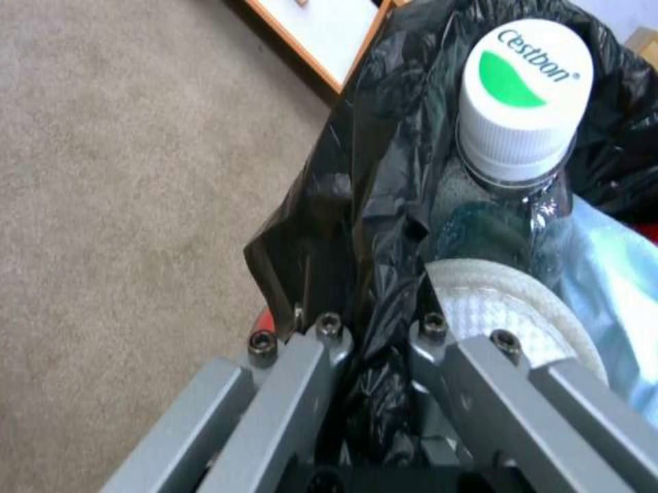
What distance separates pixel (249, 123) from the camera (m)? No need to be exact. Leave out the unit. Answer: 0.91
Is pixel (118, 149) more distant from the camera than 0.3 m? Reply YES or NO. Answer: YES
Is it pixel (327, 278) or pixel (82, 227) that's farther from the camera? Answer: pixel (82, 227)
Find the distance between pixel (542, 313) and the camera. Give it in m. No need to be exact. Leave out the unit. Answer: 0.10
